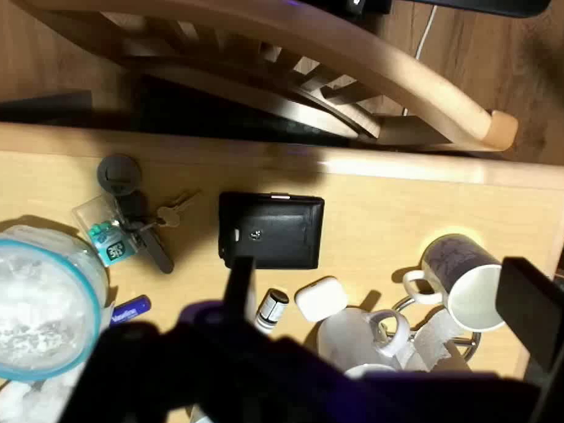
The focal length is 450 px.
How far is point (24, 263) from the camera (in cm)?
43.9
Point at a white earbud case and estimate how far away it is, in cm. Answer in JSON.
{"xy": [321, 300], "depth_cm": 54.1}
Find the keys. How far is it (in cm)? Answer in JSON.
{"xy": [168, 216], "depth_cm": 50.9}
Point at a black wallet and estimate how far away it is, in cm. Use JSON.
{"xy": [271, 232], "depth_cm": 50.5}
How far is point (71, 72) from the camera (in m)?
1.232
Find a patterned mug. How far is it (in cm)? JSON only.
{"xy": [456, 276], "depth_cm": 47.4}
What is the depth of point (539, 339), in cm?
12.9
